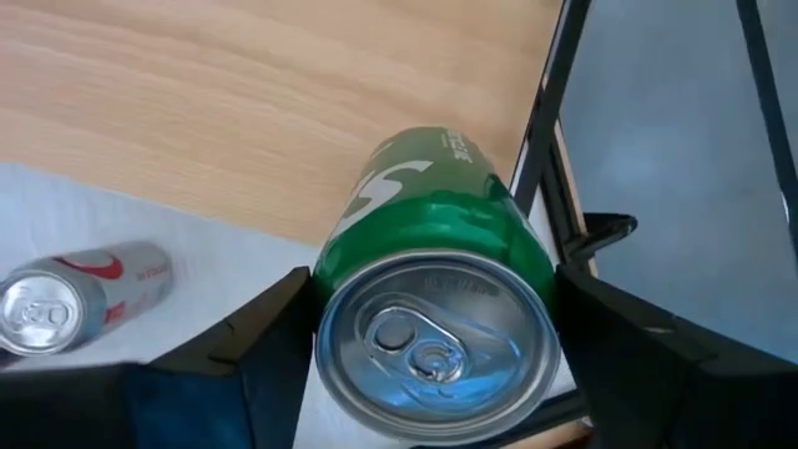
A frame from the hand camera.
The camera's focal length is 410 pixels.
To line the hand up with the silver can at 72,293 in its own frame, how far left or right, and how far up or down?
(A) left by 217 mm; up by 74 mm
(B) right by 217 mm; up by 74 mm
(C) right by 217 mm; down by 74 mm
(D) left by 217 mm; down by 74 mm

D

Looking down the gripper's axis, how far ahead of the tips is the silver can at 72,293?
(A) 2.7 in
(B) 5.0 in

B

